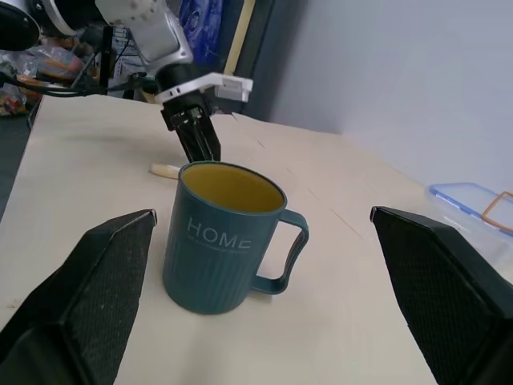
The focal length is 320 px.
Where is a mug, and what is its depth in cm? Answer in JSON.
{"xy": [216, 258], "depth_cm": 20.1}
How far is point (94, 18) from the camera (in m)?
0.324
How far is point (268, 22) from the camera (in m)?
1.025
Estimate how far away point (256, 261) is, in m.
0.218
